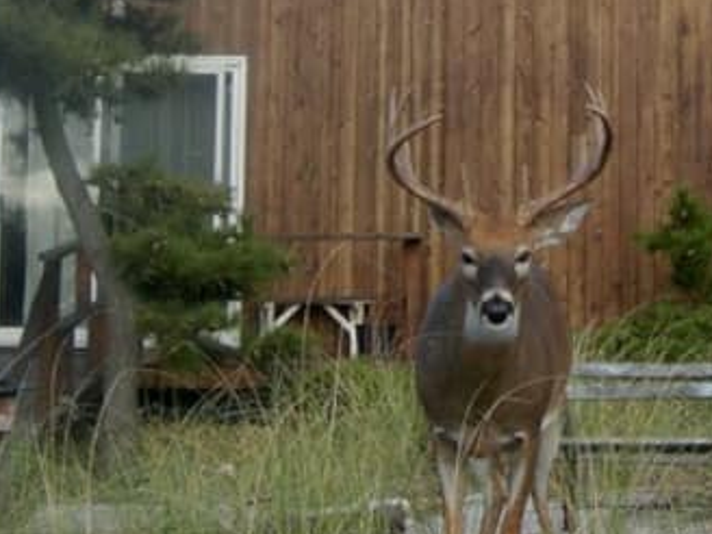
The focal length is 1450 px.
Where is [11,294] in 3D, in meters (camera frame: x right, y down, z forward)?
(-2.55, 0.19, 11.17)

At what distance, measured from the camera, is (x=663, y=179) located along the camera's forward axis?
36.7ft

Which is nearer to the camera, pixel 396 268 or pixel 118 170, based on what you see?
pixel 118 170

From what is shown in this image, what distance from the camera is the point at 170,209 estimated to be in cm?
824

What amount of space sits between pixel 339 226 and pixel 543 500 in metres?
6.53

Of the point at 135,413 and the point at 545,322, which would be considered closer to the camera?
the point at 545,322

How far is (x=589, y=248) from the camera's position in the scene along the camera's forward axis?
36.7ft

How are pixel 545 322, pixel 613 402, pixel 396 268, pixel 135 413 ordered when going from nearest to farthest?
pixel 545 322, pixel 613 402, pixel 135 413, pixel 396 268

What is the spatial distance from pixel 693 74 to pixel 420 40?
7.20 feet

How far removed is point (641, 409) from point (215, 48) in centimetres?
573

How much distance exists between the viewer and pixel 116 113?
1087 cm

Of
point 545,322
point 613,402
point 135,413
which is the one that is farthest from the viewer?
point 135,413

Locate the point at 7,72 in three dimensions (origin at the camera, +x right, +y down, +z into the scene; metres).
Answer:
(-1.83, -1.03, 7.83)

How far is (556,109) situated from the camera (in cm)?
1121

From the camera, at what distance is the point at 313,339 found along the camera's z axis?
8.68 metres

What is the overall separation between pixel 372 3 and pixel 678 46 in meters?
2.45

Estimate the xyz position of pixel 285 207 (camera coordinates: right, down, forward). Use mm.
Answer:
(-534, -459, 11175)

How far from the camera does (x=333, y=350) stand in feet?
35.5

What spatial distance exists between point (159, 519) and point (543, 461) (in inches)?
49.1

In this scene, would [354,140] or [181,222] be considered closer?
[181,222]

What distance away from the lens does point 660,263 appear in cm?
1109

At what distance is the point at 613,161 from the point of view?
11177 millimetres

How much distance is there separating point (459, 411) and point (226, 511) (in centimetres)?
77
